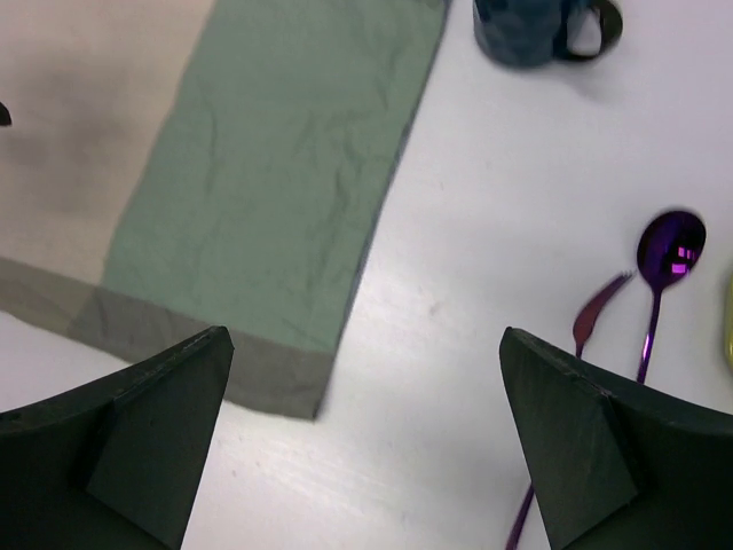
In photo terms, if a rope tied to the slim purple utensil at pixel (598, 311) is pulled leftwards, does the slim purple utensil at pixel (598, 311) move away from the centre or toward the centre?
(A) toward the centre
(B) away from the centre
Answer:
A
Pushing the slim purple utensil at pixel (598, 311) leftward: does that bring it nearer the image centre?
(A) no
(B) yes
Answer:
B
